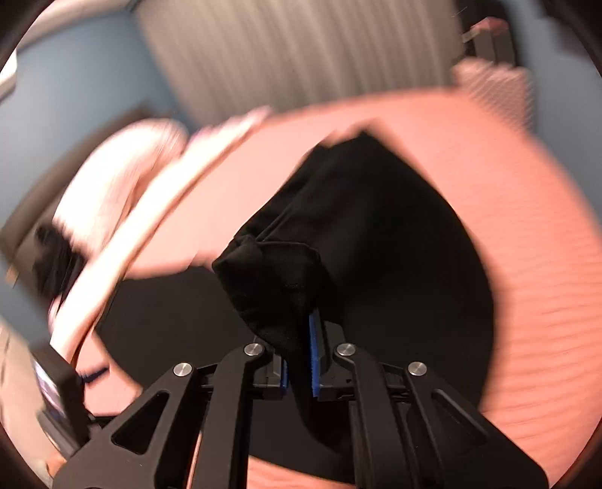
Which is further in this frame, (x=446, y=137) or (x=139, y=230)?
(x=139, y=230)

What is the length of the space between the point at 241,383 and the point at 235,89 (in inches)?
74.42

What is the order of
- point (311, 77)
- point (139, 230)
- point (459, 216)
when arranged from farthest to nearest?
1. point (311, 77)
2. point (139, 230)
3. point (459, 216)

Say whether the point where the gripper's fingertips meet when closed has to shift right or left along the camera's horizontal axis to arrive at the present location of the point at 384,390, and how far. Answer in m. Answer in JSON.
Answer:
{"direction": "right", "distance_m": 0.023}

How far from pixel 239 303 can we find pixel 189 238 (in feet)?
1.543

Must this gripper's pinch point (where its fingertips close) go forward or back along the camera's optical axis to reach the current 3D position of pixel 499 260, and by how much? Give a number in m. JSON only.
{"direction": "forward", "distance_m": 0.083}

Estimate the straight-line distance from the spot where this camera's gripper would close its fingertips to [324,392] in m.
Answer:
0.067

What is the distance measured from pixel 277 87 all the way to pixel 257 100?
7.57 inches

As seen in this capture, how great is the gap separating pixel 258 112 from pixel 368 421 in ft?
4.626

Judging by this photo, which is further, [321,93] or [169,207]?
[321,93]

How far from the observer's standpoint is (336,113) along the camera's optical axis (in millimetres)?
806

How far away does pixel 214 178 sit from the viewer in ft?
2.306

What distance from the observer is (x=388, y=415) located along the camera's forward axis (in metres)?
0.046

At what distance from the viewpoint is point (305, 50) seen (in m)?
1.100

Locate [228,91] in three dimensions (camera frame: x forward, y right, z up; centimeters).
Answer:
(144.3, -57.7, 116.9)

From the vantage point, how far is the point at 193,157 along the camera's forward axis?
86.9cm

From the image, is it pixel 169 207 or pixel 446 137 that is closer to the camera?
pixel 446 137

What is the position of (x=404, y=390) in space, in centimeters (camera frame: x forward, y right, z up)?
(5.8, 3.3, -4.8)

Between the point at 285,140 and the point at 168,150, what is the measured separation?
641mm

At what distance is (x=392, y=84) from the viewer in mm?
1142

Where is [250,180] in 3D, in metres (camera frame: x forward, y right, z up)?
(0.587, -0.140, 0.166)

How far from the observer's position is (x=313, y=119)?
824mm

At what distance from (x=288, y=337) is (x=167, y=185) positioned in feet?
2.790

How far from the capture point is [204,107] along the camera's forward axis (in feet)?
5.199

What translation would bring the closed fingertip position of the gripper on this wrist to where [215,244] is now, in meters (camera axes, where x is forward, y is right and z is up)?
(0.304, -0.174, 0.034)

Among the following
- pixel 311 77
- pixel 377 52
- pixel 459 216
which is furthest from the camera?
pixel 311 77

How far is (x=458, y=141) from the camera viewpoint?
418mm
